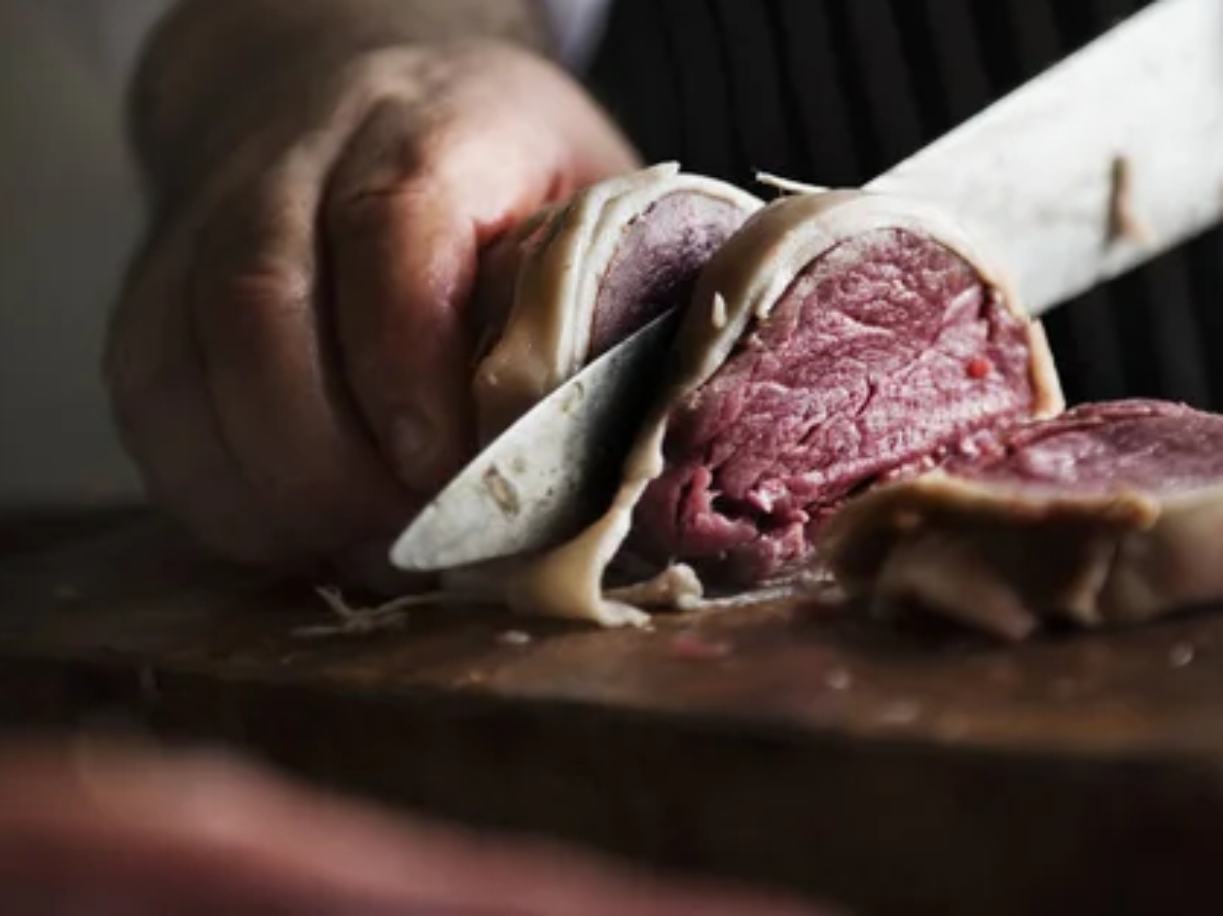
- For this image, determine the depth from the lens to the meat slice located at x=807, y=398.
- 59.3 cm
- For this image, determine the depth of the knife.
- 63.5 cm
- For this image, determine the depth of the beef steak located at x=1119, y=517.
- 52.4 cm
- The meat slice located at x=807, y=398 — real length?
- 10.0 cm
